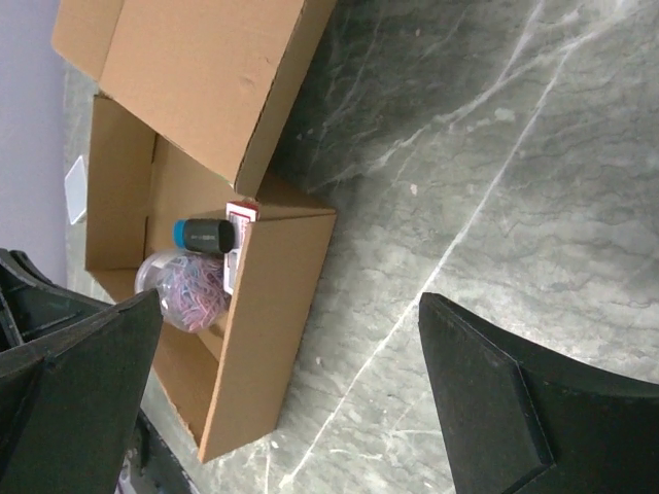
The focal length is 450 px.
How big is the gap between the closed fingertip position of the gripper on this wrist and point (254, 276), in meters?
0.096

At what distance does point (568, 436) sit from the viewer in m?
0.066

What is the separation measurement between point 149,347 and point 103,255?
1.224 ft

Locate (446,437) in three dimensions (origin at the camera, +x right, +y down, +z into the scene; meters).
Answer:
(0.032, 0.052, 0.124)

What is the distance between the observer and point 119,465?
0.113 metres

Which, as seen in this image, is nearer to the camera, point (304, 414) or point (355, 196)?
point (355, 196)

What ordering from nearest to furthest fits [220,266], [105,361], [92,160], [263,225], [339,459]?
[105,361]
[263,225]
[339,459]
[220,266]
[92,160]

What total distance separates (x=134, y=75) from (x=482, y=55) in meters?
0.251

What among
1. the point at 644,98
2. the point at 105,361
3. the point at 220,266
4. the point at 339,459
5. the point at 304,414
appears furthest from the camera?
the point at 220,266

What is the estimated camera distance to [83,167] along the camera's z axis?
0.550 metres

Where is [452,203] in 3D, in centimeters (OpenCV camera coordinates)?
(5.7, -2.0, 21.2)

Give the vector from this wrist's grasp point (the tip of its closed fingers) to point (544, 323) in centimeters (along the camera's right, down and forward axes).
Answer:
(10.1, 1.4, 3.9)

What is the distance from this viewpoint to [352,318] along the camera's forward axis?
10.47 inches

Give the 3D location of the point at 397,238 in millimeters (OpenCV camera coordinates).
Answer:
(35, -5, 236)

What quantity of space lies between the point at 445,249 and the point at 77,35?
1.169ft

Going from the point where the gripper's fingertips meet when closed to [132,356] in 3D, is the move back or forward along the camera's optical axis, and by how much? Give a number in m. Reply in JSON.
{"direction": "back", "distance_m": 0.027}

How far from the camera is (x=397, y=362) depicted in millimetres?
244

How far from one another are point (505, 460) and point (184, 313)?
0.281 meters

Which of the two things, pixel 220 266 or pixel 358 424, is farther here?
pixel 220 266

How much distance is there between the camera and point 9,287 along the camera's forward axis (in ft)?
1.156

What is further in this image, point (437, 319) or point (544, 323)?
point (544, 323)

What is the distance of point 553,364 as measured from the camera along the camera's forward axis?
0.083 meters

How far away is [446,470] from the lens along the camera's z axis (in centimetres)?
22.8

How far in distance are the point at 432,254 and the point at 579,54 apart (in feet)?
0.333

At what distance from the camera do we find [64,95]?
68.5 cm

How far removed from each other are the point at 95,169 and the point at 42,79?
38.5 cm

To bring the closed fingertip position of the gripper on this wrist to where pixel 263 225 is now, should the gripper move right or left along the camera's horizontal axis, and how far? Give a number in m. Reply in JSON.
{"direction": "left", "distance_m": 0.021}
